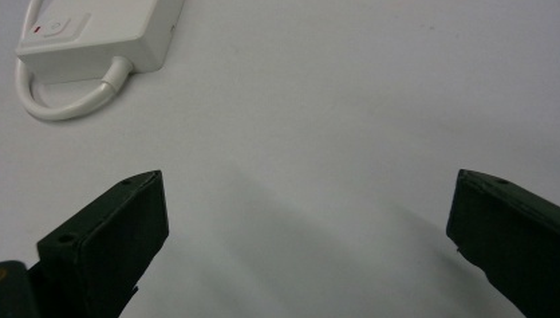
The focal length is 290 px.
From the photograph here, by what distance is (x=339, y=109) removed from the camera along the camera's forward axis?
149 millimetres

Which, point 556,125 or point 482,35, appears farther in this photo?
point 482,35

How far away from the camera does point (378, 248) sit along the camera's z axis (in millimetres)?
110

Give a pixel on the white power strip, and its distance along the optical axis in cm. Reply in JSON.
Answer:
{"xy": [97, 28], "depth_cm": 17.9}

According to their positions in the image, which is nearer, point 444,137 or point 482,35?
point 444,137

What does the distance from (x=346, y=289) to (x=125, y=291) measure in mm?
72

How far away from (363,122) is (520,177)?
0.219 ft

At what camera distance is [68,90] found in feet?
0.623

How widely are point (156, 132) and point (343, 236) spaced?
112 millimetres

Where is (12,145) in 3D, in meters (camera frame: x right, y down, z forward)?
(-0.157, -0.008, 0.170)

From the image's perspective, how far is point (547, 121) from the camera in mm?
129

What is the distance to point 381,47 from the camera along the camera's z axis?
0.170 metres

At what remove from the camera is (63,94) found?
0.189 m

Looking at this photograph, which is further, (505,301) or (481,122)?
(481,122)

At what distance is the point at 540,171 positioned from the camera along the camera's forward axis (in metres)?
0.118

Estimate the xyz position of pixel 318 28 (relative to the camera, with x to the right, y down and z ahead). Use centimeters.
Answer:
(2.5, -8.4, 18.8)

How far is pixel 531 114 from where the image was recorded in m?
0.132

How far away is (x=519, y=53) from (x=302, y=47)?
117 mm
